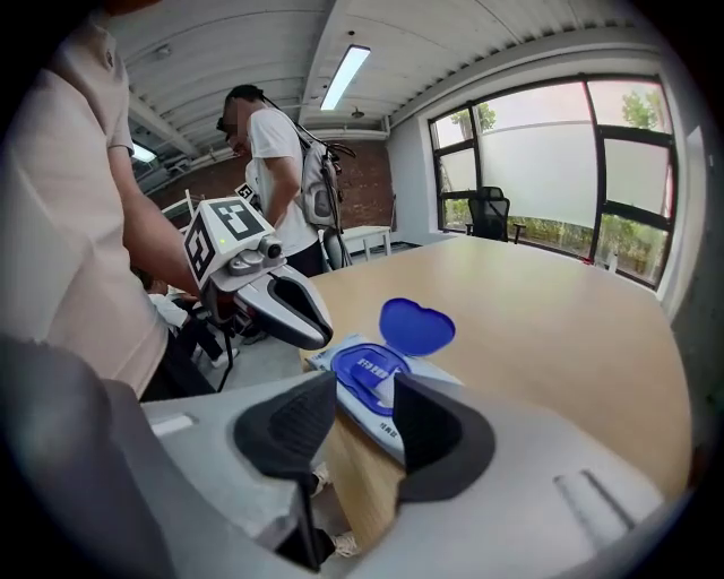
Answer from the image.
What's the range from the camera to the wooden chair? not in this picture
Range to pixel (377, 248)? 4.23 m
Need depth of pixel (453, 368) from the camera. 0.23 m
